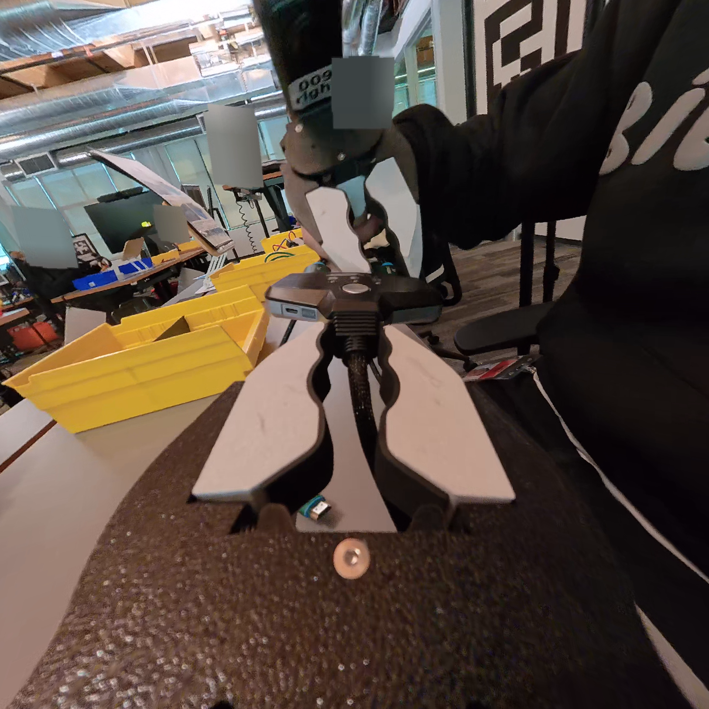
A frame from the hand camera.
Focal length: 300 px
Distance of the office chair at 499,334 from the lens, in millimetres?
Close to 460mm.

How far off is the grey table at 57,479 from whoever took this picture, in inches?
Somewhere near 13.6in.

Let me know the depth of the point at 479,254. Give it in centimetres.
Depth: 325.8cm.

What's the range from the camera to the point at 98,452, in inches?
14.8in from the camera.

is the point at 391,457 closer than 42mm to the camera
no

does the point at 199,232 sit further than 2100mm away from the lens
no

